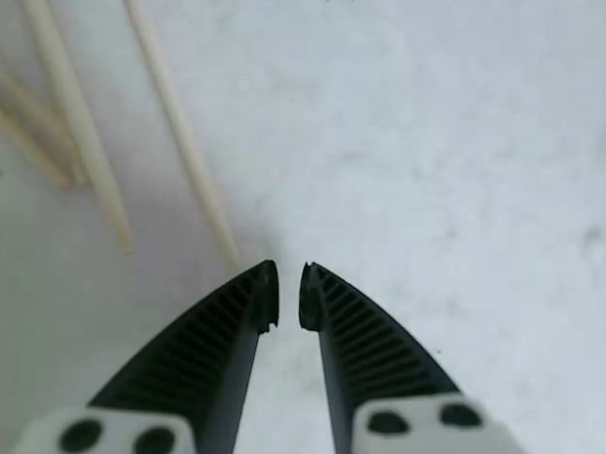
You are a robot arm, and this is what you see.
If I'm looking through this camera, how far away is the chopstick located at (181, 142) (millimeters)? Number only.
149

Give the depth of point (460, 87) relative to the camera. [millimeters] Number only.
173

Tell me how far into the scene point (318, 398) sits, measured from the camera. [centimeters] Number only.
15.6

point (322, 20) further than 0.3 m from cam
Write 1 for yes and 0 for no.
0

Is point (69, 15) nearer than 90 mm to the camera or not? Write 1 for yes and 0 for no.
0

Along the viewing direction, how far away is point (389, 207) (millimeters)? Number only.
166

